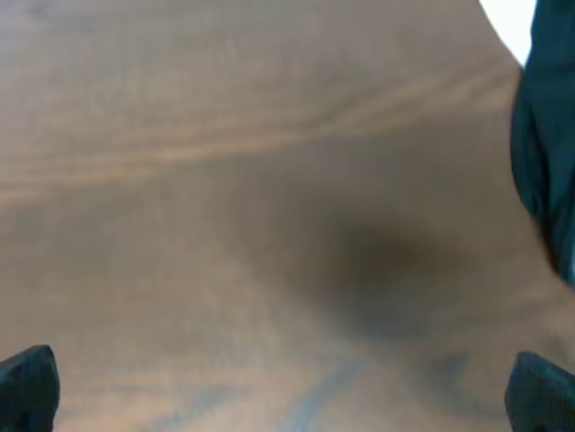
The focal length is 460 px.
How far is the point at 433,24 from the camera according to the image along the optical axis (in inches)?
16.36

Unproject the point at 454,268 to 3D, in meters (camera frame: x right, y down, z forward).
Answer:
(0.116, 0.036, 0.316)

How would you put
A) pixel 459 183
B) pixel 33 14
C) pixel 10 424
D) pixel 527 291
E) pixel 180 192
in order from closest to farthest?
pixel 10 424
pixel 527 291
pixel 459 183
pixel 180 192
pixel 33 14

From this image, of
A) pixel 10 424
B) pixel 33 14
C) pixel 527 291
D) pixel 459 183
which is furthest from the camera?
pixel 33 14

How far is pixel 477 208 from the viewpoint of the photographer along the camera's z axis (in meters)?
0.333

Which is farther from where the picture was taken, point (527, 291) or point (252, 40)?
point (252, 40)

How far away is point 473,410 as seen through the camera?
277 millimetres

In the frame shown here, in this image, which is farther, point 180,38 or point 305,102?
point 180,38

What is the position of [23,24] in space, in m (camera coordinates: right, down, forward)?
(-0.288, -0.209, 0.492)

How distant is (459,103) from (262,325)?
0.781 feet

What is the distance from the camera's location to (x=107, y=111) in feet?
1.376

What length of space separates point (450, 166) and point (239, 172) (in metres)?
0.165

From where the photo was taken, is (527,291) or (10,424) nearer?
(10,424)

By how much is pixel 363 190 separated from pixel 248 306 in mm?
123

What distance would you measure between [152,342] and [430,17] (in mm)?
367

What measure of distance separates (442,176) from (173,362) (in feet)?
0.781

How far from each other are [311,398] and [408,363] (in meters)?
0.066

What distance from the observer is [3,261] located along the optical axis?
364 mm

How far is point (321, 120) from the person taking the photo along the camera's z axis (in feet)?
1.263

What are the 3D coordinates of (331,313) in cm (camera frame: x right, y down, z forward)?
(3.0, 6.7, 31.3)

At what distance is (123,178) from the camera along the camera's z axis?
0.385 meters

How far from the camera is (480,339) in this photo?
11.56 inches

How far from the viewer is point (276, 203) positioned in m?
0.356
